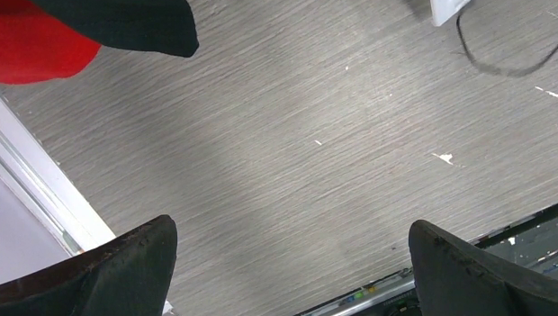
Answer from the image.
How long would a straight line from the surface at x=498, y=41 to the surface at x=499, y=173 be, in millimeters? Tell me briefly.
The distance of the surface at x=498, y=41 from the surface at x=499, y=173 is about 123 millimetres.
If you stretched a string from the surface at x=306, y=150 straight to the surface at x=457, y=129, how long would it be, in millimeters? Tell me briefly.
The surface at x=457, y=129 lies at a distance from the surface at x=306, y=150 of about 139 millimetres.
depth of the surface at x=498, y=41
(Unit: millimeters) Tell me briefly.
In camera coordinates, the surface at x=498, y=41 has a depth of 321 millimetres.
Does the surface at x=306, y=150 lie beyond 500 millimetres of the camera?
nope
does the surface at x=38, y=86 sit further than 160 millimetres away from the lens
yep
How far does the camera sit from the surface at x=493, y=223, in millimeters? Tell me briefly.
Measured from the camera, the surface at x=493, y=223 is 382 millimetres away.
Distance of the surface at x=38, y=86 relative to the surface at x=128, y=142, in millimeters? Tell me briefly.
Measured point to point, the surface at x=128, y=142 and the surface at x=38, y=86 are 84 millimetres apart.
